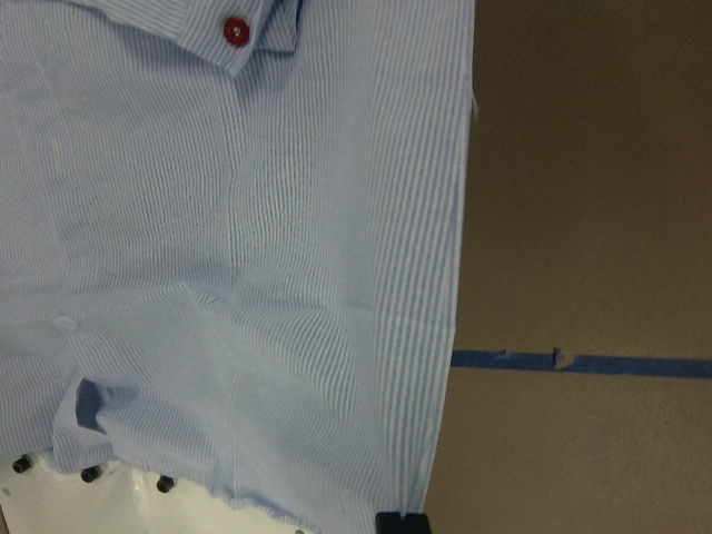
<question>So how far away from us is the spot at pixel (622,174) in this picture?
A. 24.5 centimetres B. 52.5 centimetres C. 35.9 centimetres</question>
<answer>A</answer>
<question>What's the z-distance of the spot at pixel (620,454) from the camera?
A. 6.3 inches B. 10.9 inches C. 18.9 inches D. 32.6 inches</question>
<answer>B</answer>
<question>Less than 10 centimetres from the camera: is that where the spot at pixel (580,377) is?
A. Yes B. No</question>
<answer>B</answer>
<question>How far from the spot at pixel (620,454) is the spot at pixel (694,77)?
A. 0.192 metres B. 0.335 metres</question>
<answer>A</answer>
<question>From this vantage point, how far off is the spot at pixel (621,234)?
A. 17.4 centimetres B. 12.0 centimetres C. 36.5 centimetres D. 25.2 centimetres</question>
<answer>D</answer>
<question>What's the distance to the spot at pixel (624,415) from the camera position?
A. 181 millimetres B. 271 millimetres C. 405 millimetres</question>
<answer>B</answer>
